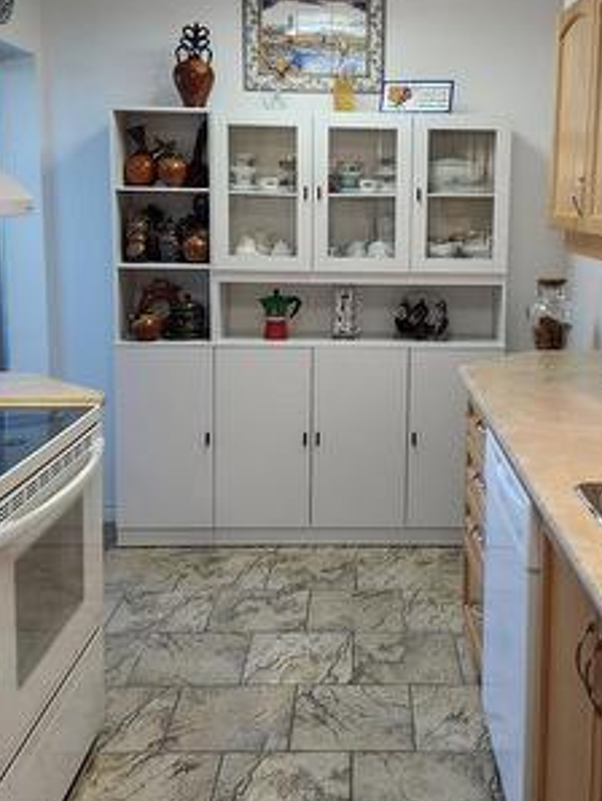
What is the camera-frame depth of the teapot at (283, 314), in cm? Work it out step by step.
Opposite edges: (277, 288), (277, 340)
Actual size across the view ≈ 23.3 cm
Apparent size = 340 − 288 = 52 px
Focal length ≈ 860 px
Depth = focal length × actual size ÷ apparent size = 860 × 23.3 ÷ 52 = 385.3 cm
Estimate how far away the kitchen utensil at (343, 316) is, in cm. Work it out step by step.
Opposite edges: (345, 286), (345, 340)
Actual size across the view ≈ 24.5 cm
Apparent size = 340 − 286 = 54 px
Depth = focal length × actual size ÷ apparent size = 860 × 24.5 ÷ 54 = 390.2 cm
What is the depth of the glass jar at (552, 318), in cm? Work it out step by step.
Opposite edges: (550, 277), (550, 350)
Actual size across the view ≈ 31.1 cm
Apparent size = 350 − 277 = 73 px
Depth = focal length × actual size ÷ apparent size = 860 × 31.1 ÷ 73 = 366.4 cm
